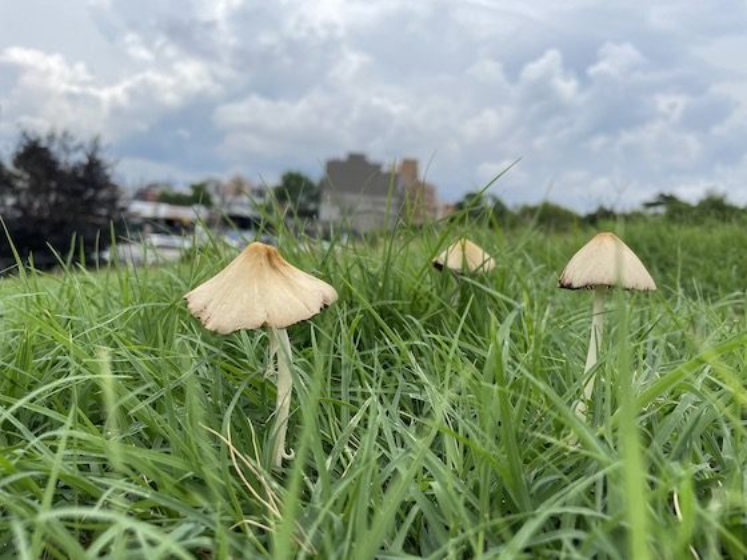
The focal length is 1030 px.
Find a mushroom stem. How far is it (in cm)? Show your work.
Position in the image: (282, 394)
Edges: (279, 467), (283, 328)
Size in pixels = √((283 − 279)² + (467 − 328)²) = 139 px
Physical size ≈ 5.2 cm
Depth = focal length × physical size ÷ size in pixels = 1030 × 5.2 ÷ 139 = 38.5 cm
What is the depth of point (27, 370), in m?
0.433
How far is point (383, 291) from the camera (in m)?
0.497
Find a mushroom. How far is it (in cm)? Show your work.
Position in the image: (259, 307)
Edges: (248, 246), (291, 456)
Size in pixels = √((291 − 248)² + (456 − 246)²) = 214 px
Physical size ≈ 8.0 cm
Depth = focal length × physical size ÷ size in pixels = 1030 × 8.0 ÷ 214 = 38.5 cm
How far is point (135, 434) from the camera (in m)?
0.406
